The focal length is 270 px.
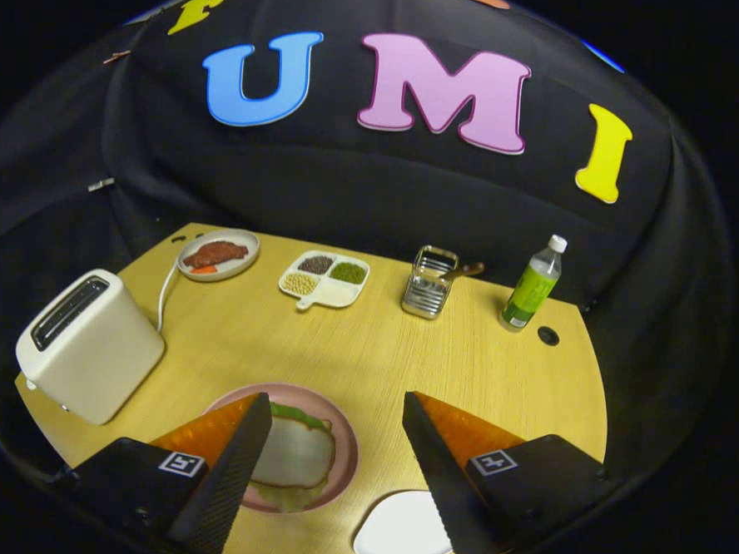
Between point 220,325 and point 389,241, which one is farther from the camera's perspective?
point 389,241

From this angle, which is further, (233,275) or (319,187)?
(319,187)

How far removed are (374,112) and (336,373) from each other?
56.4 cm

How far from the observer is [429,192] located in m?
0.572

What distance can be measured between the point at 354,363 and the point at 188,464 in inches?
13.60

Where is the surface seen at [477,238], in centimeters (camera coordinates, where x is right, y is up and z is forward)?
(26.0, 10.8, 61.7)

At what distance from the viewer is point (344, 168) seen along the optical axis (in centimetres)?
57.5

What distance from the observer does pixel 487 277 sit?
2.228 feet

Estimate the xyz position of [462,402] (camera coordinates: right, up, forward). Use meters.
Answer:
(0.138, -0.201, 0.336)

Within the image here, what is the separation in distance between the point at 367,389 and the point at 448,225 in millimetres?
453

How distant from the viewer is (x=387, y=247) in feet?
2.270

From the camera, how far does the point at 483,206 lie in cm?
56.2

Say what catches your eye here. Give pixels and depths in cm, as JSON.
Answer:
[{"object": "wooden table", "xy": [319, 349], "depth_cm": 40.3}, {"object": "bread slice", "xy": [299, 457], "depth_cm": 23.0}]

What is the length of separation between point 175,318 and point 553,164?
33.53 inches

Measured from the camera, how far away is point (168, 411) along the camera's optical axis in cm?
25.8

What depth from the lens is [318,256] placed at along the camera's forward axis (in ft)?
2.021

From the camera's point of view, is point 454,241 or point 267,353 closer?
point 267,353

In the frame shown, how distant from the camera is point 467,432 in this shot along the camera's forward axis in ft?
0.309
